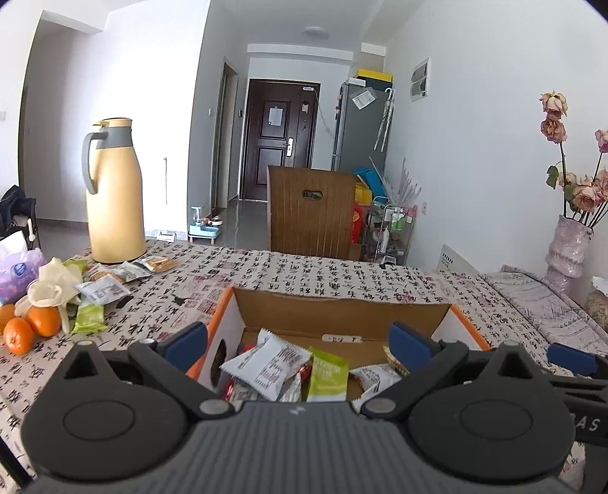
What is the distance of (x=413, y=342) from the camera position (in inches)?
4.34

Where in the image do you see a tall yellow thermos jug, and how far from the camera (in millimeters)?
(112,194), 478 millimeters

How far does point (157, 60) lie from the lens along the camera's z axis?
6.743 ft

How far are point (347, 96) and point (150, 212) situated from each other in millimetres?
2389

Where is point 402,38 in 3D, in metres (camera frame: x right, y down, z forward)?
(1.086, -2.252, 2.192)

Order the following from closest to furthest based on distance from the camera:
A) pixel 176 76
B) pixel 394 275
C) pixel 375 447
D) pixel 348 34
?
pixel 375 447 < pixel 394 275 < pixel 176 76 < pixel 348 34

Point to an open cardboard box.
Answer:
(342, 310)

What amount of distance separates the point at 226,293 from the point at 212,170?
3.250 m

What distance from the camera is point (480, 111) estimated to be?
110.9 cm

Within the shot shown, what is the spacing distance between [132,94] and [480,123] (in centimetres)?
295.2

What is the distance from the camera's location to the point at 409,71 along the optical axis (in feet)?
6.833

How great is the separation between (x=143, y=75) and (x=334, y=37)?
2574 millimetres

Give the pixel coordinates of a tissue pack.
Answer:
(19,274)

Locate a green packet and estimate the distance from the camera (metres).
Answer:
(89, 317), 0.319 metres

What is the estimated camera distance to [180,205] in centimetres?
261.7

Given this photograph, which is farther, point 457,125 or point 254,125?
point 254,125

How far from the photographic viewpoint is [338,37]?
3.076 metres

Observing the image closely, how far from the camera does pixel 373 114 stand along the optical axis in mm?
2684

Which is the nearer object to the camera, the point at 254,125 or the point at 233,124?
the point at 233,124

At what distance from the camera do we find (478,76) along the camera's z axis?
3.496 ft

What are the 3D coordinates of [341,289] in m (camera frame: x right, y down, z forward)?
(0.082, 0.069, 0.544)
